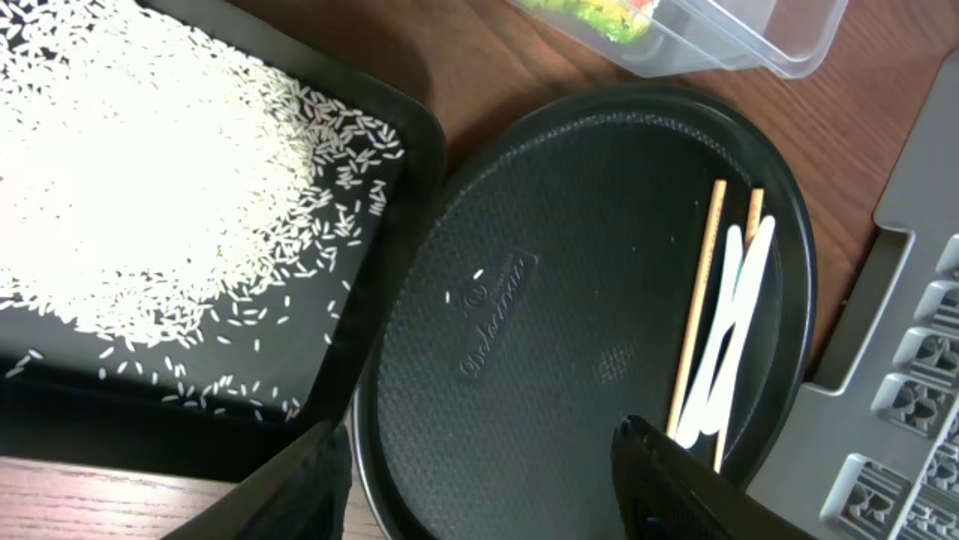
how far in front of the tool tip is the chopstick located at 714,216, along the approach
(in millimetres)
That'd be 253 millimetres.
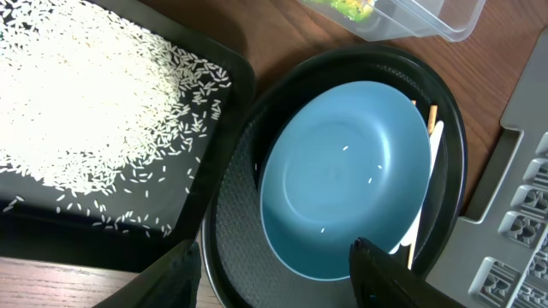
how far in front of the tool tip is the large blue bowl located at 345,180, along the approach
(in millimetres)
That'd be 206 millimetres.
